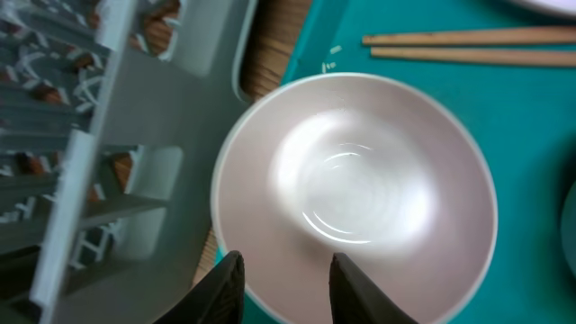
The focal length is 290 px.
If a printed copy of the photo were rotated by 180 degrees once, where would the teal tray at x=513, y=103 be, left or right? left
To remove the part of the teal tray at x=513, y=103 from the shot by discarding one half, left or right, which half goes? right
